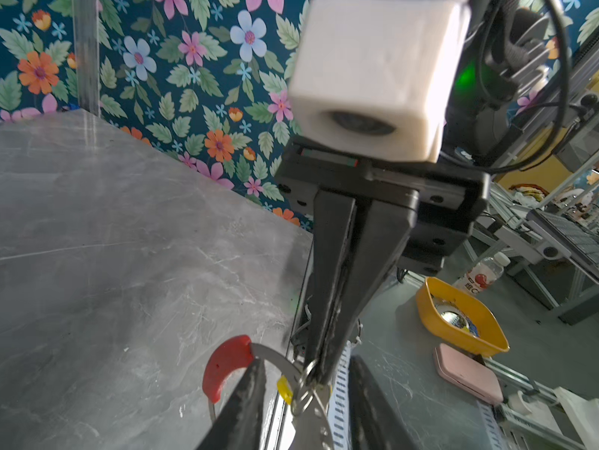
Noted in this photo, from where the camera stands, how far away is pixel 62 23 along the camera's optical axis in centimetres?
59.8

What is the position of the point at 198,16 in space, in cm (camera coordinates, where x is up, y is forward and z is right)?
(44.4, 58.6, -22.9)

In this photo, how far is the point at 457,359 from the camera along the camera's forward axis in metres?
0.58

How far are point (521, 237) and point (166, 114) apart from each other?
3.217 feet

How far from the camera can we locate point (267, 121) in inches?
26.63

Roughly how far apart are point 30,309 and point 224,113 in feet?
1.76

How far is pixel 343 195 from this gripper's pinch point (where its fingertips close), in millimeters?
75

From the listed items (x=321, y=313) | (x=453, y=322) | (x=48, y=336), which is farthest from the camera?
(x=453, y=322)

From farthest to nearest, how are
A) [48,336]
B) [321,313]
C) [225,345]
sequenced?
[48,336] > [225,345] > [321,313]

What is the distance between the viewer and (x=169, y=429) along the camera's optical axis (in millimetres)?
322

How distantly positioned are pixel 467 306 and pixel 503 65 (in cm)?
76.7

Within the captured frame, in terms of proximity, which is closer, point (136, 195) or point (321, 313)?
point (321, 313)

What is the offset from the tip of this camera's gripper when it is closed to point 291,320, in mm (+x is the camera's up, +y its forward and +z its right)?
(-129, 417, -19)

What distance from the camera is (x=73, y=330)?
35.3cm

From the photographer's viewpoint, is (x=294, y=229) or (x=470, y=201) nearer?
(x=470, y=201)

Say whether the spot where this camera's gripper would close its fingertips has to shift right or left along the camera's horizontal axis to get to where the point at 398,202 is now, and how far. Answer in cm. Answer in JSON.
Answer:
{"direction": "right", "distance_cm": 4.3}

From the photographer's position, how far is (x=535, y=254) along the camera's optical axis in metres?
0.59

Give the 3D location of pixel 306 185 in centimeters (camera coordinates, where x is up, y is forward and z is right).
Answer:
(1.9, 13.1, 0.4)

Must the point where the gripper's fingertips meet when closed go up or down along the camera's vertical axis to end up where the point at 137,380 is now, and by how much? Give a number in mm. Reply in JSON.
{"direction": "down", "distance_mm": 143}

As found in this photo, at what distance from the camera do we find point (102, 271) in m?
0.42

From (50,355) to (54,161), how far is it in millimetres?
392

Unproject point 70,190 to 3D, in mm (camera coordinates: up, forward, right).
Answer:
(62, 503, -441)

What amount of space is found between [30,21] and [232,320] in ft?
2.33

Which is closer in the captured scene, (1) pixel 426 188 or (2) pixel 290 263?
(1) pixel 426 188

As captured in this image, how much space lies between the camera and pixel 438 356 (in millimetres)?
579

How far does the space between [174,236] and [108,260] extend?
119 mm

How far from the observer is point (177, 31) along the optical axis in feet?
2.00
